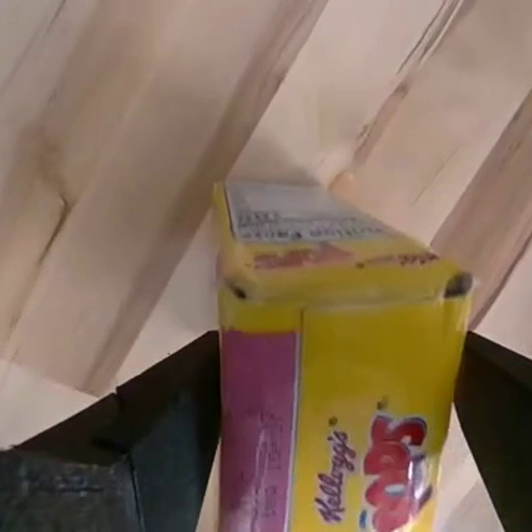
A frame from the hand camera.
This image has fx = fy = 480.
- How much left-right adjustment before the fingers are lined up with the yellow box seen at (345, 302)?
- left 0.3 cm
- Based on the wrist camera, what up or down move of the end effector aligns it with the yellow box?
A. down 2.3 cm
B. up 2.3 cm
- B
